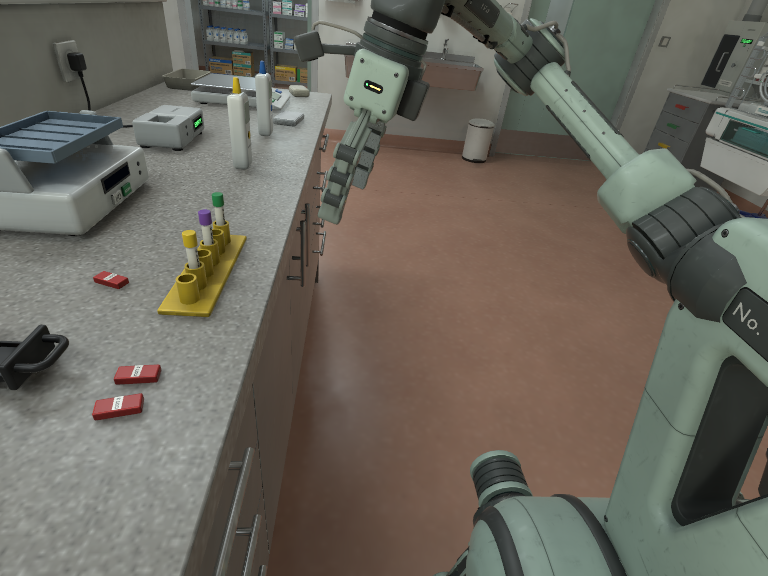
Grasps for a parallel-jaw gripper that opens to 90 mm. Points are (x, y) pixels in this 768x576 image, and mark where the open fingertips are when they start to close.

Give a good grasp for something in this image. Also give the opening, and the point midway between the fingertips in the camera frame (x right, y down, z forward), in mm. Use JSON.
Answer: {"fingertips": [[97, 291], [125, 273]], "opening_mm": 45, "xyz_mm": [-344, -7, 542]}

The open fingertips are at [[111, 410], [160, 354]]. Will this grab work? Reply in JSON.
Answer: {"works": false, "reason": "blocked"}

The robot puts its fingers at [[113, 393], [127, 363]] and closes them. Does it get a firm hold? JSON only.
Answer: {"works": true}

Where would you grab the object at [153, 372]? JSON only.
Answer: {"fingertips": [[133, 392], [144, 363]]}

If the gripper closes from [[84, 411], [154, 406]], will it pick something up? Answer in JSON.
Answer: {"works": true}

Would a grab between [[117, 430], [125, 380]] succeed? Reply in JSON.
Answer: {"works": false, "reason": "blocked"}

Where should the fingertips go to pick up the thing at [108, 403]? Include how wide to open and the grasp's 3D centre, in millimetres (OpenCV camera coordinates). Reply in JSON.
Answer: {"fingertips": [[116, 426], [122, 393]], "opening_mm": 39, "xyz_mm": [-238, 109, 387]}

